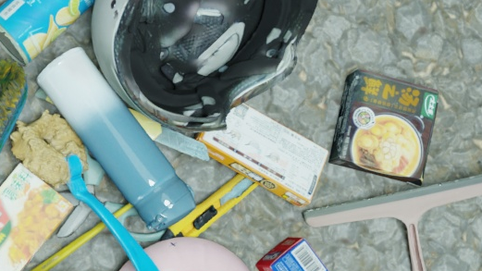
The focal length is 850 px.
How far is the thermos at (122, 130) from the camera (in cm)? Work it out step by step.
Edges: (54, 59), (178, 220)
Physical span across the view: about 22.2 cm
Apparent span = sqrt((178 - 54)^2 + (220 - 59)^2) = 203 px
Depth = focal length * physical span / apparent span = 850 * 22.2 / 203 = 93.0 cm
